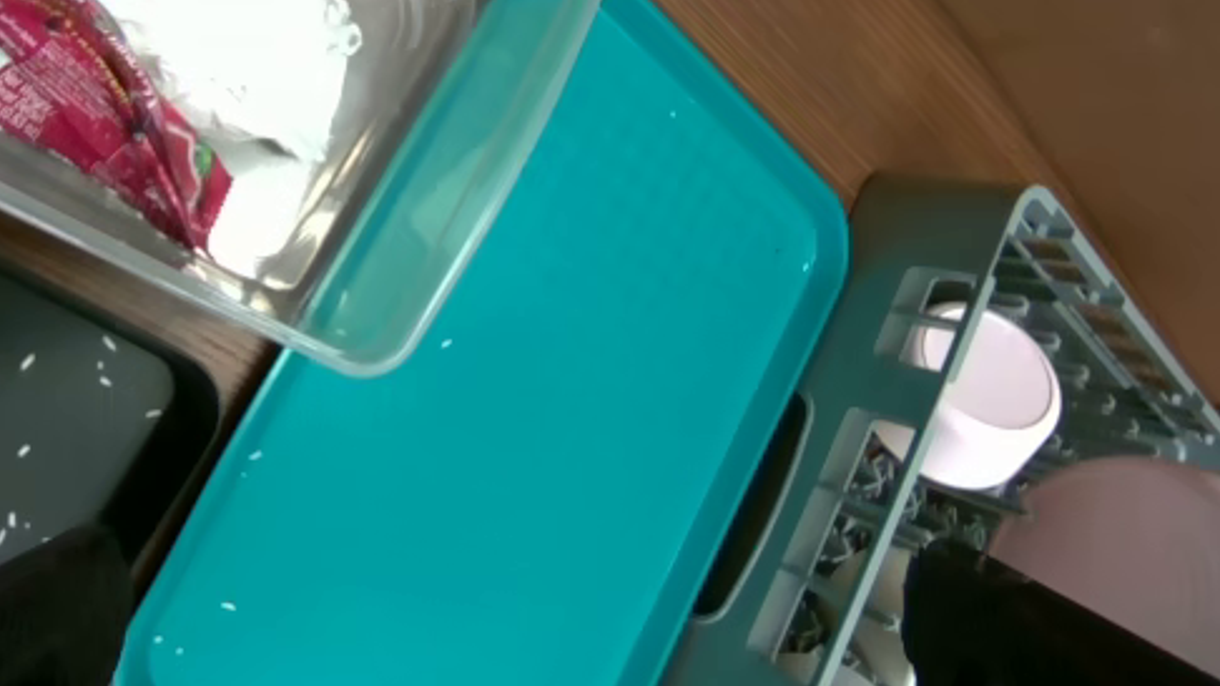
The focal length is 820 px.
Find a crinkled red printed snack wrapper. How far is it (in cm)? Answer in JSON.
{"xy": [18, 41], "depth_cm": 24.8}
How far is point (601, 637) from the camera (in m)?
0.473
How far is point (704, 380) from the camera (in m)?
0.490
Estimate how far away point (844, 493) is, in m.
0.475
